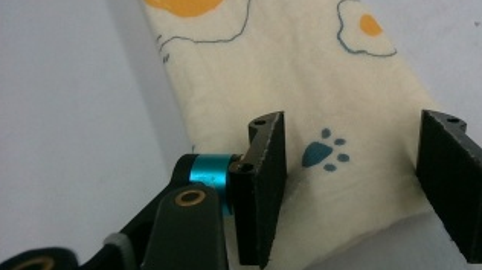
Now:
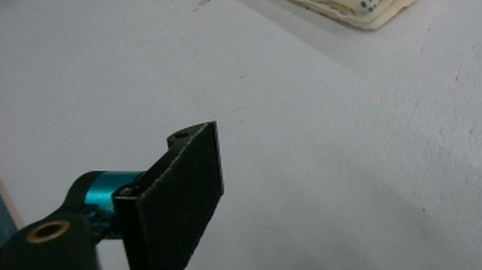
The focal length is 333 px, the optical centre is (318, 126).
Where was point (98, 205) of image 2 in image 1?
on the gripper
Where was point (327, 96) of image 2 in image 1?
out of view
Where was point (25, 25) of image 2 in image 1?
out of view
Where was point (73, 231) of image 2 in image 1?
on the gripper
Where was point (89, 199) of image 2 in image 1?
on the gripper
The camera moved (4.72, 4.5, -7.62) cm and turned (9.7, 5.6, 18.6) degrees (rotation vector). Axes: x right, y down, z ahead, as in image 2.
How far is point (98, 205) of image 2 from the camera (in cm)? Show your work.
Same point in image 1: it moves with the camera, so can't triangulate
Depth ~ 6.9 cm
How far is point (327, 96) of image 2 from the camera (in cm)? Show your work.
Same point in image 1: out of view, so can't triangulate
Depth ~ 17.7 cm
